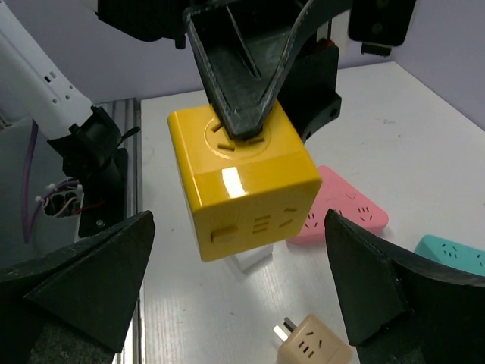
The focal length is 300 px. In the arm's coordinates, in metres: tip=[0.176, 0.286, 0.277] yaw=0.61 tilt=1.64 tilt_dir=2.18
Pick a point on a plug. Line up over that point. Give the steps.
Plug: pixel (311, 343)
Going straight down, the gripper lands at: (237, 217)
Error right in the image ≈ 0.062 m
Error up in the image ≈ 0.001 m
Image right, in the arm's axes = (cos(yaw), sin(yaw)) = (cos(0.61), sin(0.61)) = (0.820, 0.573)
Image up, in the arm's axes = (-sin(yaw), cos(yaw)) = (-0.573, 0.820)
Move = error right × image right + error up × image up = 0.062 × (0.820, 0.573) + 0.001 × (-0.573, 0.820) = (0.050, 0.036) m
New position = tip + move = (0.176, 0.286) + (0.050, 0.036) = (0.226, 0.322) m
Distance to move = √(0.050² + 0.036²) = 0.062 m
Lined up to begin with (within 0.02 m)? 0.062 ≥ 0.02, so no
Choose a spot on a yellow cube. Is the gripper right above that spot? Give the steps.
Yellow cube: pixel (251, 189)
Going straight down, the gripper lands at: (237, 217)
Error right in the image ≈ 0.008 m
Error up in the image ≈ -0.007 m (measured parallel to the ground, though from here the point appears above the landing spot)
Image right, in the arm's axes = (cos(yaw), sin(yaw)) = (cos(0.61), sin(0.61)) = (0.820, 0.573)
Image up, in the arm's axes = (-sin(yaw), cos(yaw)) = (-0.573, 0.820)
Move = error right × image right + error up × image up = 0.008 × (0.820, 0.573) + (-0.007) × (-0.573, 0.820) = (0.011, -0.001) m
New position = tip + move = (0.176, 0.286) + (0.011, -0.001) = (0.187, 0.285) m
Distance to move = √(0.011² + (-0.001)²) = 0.011 m
Lined up (within 0.02 m)? 0.011 < 0.02, so yes
